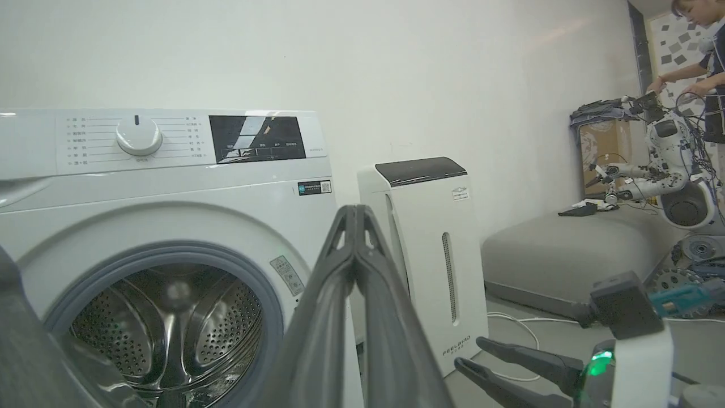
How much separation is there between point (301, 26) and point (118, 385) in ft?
3.81

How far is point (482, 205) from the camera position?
1476 millimetres

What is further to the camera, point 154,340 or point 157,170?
point 154,340

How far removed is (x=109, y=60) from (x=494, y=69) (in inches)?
68.26

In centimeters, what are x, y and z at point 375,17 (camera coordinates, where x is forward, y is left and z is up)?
(121.1, -7.3, 80.2)

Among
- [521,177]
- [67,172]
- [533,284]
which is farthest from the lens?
[521,177]

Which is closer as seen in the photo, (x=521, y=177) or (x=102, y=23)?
(x=102, y=23)

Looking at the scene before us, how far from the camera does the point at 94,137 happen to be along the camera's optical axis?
0.37 meters

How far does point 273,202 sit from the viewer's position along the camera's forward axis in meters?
0.48

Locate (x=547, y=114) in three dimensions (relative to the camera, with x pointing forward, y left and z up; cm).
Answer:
(179.1, -124.5, 55.2)

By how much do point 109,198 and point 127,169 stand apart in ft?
0.15

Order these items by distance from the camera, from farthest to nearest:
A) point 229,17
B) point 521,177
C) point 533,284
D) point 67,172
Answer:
point 521,177, point 533,284, point 229,17, point 67,172

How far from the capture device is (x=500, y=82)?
1592 millimetres

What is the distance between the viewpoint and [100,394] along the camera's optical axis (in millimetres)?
366

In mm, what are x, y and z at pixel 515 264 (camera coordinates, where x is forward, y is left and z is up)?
(1292, -738, -319)

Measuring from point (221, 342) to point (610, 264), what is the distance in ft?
4.36

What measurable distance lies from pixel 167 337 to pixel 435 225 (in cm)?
81.4

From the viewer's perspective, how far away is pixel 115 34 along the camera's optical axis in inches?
30.87

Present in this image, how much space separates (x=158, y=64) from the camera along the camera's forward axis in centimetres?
83.4

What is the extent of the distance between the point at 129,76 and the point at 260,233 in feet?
2.43

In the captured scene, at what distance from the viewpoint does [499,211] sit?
1560 millimetres

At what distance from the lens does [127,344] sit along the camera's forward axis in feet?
2.16
